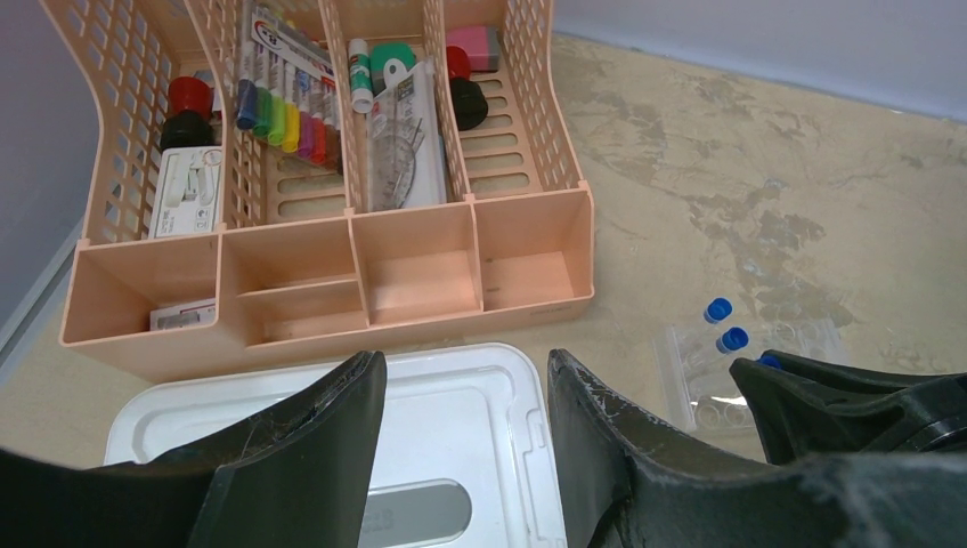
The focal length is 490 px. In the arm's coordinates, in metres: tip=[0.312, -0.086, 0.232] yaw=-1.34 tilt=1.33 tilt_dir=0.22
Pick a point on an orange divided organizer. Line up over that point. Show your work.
Orange divided organizer: at (498, 262)
Where the gripper would land: (455, 460)
Offset right in the picture ≈ 0.030 m
Offset up in the picture ≈ 0.156 m
Picture right, in the arm's axes = (cos(yaw), sin(yaw)) = (cos(-1.34), sin(-1.34)) = (0.229, -0.973)
Picture up, in the arm's axes = (-sin(yaw), cos(yaw)) = (0.973, 0.229)
Move = offset right × picture right + offset up × picture up = 0.030 × (0.229, -0.973) + 0.156 × (0.973, 0.229) = (0.159, 0.007) m
Target = tip + move = (0.312, -0.086) + (0.159, 0.007) = (0.471, -0.079) m
Distance to move = √(0.159² + 0.007²) = 0.159 m
Already lined up (within 0.02 m)? 0.159 ≥ 0.02, so no
